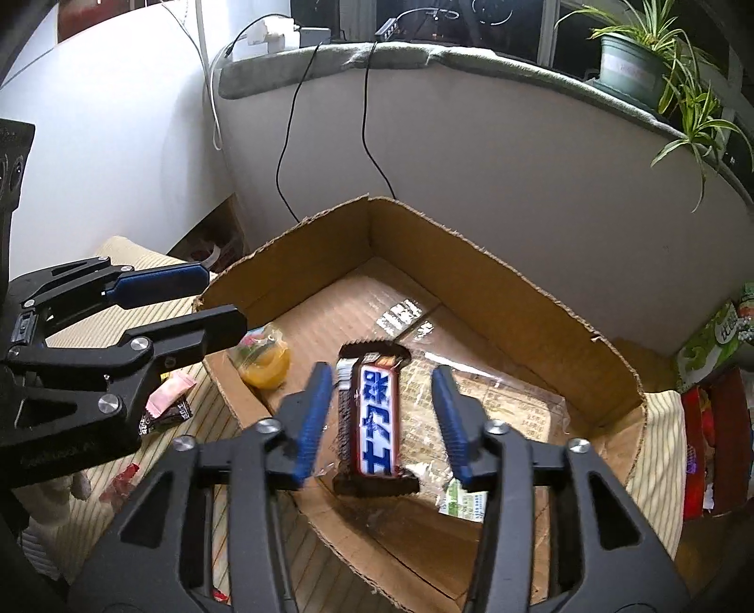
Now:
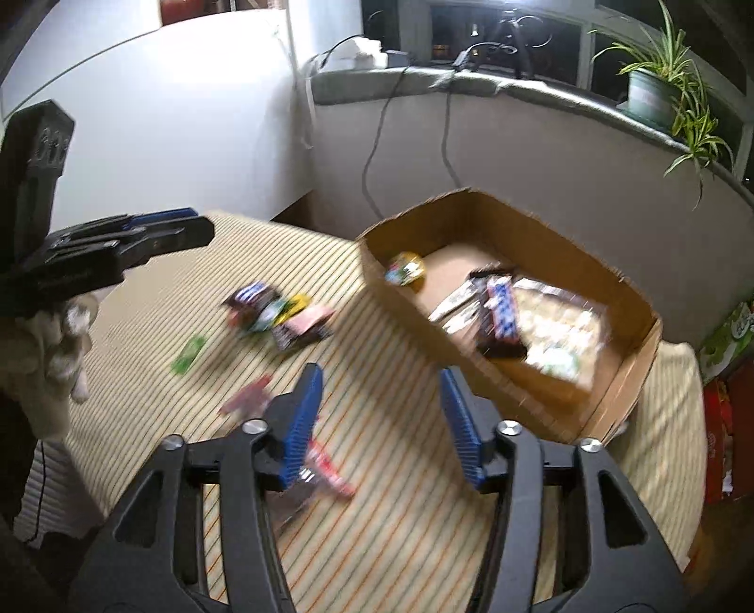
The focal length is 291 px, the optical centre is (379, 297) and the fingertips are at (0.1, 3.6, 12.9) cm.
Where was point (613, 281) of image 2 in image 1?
[583, 338]
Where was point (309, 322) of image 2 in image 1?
[164, 402]
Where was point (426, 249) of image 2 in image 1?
[306, 290]
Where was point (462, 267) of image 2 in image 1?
[348, 320]
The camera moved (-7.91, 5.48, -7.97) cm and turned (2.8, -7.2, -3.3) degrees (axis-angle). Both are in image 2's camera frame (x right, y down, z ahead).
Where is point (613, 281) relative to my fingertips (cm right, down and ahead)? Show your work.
Same point in image 1: (583, 338)
Lens distortion: too large to triangulate
Depth by eye ≈ 20.5 cm
Right of the camera ≈ 21.8 cm
Down from the camera ≈ -1.4 cm
From the fingertips = (right, down, depth) - fingertips = (21.8, -1.4, 20.5) - (0.1, 3.6, 12.9) = (21.7, -5.0, 7.6) cm
Is that point where the fingertips would close? no
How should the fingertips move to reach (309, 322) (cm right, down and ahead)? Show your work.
Same point in image 1: (164, 402)
Lens distortion: too large to triangulate
Depth by eye ≈ 25.6 cm
Right of the camera = (x - centre x) · depth / focal length = (309 - 379) · 25.6 / 291 = -6.2 cm
Down from the camera = (y - centre y) · depth / focal length = (322 - 297) · 25.6 / 291 = 2.2 cm
From the fingertips = (right, down, depth) - fingertips = (-6.2, 2.2, 25.6) - (0.1, 3.6, 12.9) = (-6.3, -1.4, 12.7) cm
Is that point where the fingertips would close? no
